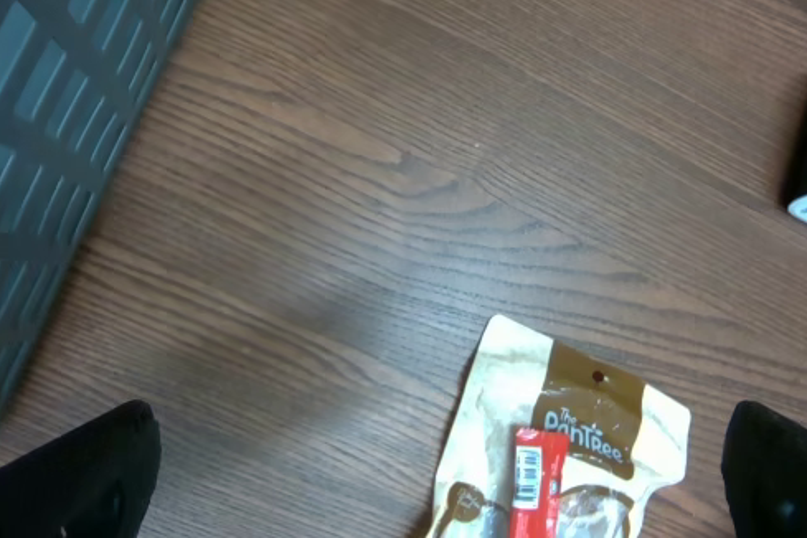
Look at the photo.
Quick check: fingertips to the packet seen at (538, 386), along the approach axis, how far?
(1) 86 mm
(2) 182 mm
2
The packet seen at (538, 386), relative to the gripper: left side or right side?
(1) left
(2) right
2
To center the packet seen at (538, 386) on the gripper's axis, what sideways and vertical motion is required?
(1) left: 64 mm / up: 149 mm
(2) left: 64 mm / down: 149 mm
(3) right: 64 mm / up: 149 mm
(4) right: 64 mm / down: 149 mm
4
